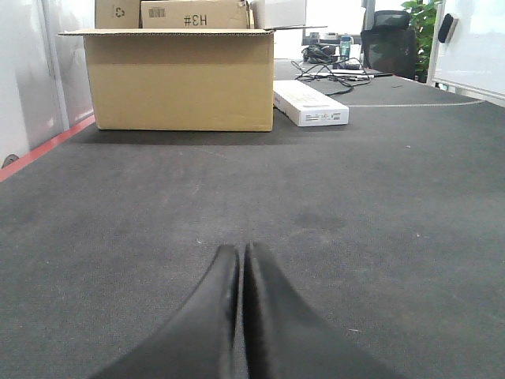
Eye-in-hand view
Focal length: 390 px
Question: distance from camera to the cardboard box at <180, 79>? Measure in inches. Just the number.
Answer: 36.4

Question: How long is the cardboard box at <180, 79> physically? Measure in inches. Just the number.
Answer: 17.2

